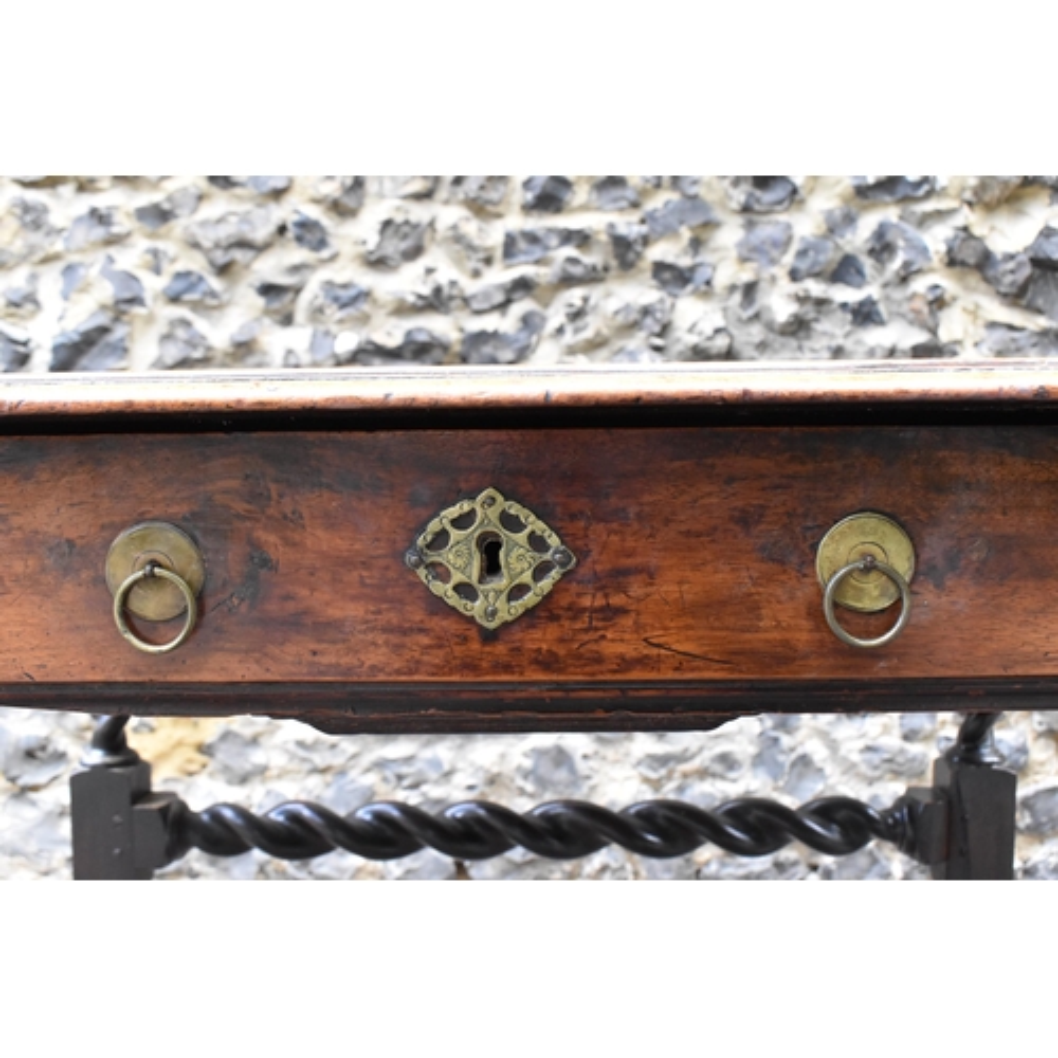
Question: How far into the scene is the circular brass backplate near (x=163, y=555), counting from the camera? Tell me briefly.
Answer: The circular brass backplate near (x=163, y=555) lies at roughly 70.3 centimetres from the camera.

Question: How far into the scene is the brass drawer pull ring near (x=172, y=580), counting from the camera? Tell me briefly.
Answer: The brass drawer pull ring near (x=172, y=580) lies at roughly 69.9 centimetres from the camera.

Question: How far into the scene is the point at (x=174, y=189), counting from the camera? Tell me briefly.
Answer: The point at (x=174, y=189) lies at roughly 136.5 centimetres from the camera.

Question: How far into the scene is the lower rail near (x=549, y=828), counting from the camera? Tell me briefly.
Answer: The lower rail near (x=549, y=828) lies at roughly 105.6 centimetres from the camera.

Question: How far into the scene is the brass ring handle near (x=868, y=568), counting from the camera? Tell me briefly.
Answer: The brass ring handle near (x=868, y=568) lies at roughly 69.1 centimetres from the camera.

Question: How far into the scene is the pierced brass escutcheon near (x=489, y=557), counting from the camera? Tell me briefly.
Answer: The pierced brass escutcheon near (x=489, y=557) lies at roughly 71.9 centimetres from the camera.

